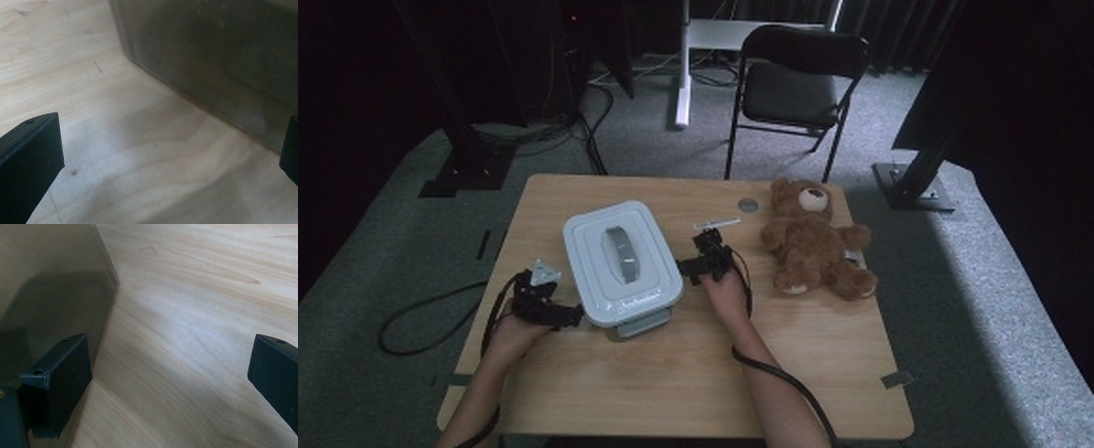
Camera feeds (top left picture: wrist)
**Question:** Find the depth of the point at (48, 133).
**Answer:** 7.6 centimetres.

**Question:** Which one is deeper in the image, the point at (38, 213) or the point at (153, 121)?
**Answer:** The point at (153, 121).

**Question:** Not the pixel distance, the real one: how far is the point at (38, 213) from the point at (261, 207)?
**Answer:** 11.5 centimetres.

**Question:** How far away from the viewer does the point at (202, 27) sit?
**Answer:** 8.8 centimetres.

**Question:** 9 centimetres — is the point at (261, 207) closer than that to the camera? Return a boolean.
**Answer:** False

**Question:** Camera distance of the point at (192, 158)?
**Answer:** 12.7 centimetres.

